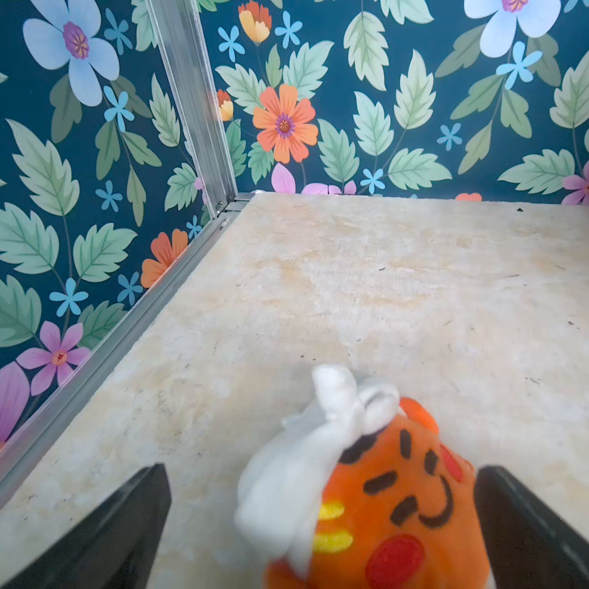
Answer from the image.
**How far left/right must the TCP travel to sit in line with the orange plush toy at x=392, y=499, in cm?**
2.3 right

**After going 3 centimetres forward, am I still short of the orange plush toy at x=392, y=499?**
no

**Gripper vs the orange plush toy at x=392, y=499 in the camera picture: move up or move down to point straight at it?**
down

